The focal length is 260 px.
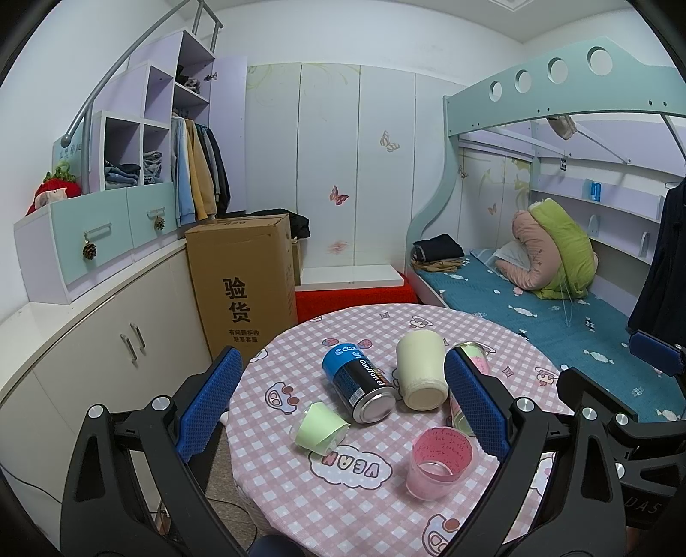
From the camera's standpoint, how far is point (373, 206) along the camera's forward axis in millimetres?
1738

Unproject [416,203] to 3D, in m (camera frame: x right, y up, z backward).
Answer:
(0.514, 0.508, -1.756)

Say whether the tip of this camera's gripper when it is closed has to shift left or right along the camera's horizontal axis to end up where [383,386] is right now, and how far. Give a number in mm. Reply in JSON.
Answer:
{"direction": "right", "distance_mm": 48}

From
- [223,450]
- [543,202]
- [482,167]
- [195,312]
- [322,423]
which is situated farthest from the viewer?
[482,167]

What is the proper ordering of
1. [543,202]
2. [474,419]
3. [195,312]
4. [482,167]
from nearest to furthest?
[474,419]
[195,312]
[543,202]
[482,167]

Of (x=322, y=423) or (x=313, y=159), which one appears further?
(x=313, y=159)

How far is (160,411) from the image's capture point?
6.1 cm

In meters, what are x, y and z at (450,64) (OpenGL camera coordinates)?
(0.815, 1.608, -1.384)

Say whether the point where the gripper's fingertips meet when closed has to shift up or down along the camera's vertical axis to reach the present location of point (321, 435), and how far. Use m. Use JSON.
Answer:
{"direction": "down", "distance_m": 0.135}

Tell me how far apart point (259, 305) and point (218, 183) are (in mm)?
793

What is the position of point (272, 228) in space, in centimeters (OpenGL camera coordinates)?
(-28.1, 18.8, -100.2)

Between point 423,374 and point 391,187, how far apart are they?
1586 millimetres

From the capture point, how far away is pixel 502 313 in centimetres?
110.4

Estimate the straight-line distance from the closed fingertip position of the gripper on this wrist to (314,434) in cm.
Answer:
17.9

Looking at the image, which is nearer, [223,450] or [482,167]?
[223,450]

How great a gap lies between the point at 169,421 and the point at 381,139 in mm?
1819

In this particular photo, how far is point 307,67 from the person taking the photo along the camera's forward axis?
1342mm

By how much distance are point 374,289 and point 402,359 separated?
1201 mm

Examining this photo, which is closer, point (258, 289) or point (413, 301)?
point (258, 289)

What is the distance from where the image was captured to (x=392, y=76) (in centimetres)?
141.2

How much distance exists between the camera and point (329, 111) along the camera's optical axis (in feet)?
4.854

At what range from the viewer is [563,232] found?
1153mm

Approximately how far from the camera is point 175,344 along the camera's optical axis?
35.24 inches

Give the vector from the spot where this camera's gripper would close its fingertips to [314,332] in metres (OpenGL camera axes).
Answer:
(-0.059, -0.079, -0.392)

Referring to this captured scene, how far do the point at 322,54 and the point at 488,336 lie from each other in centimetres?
188.9

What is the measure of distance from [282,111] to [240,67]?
463 millimetres

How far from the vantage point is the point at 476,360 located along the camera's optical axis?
31.8cm
